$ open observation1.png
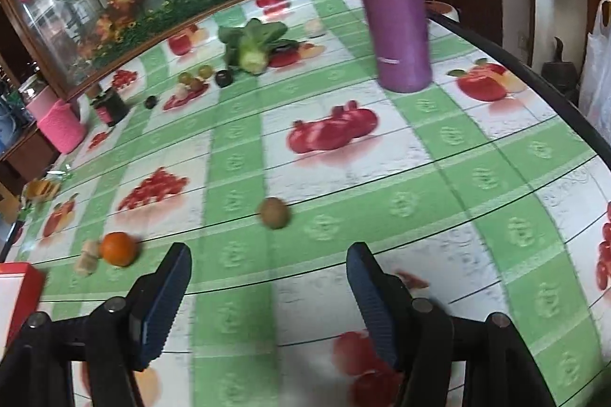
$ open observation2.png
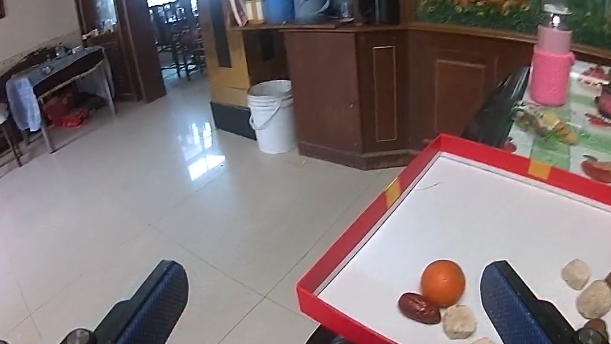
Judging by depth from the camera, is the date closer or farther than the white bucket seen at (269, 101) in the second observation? closer
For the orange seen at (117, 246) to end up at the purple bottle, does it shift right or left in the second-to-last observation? right
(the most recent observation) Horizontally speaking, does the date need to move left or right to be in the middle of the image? left
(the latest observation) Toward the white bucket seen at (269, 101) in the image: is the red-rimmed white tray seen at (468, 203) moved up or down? up
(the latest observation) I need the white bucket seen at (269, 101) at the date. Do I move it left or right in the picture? right
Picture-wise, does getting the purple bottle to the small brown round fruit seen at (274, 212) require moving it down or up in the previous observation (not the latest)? down
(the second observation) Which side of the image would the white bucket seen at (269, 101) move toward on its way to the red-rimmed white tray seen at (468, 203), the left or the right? right
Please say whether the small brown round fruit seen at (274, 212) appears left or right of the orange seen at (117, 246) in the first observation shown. right
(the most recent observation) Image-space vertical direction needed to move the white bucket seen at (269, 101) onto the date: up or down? down
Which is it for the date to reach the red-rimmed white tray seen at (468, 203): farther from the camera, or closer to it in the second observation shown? farther
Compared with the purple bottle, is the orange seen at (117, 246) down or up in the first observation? down
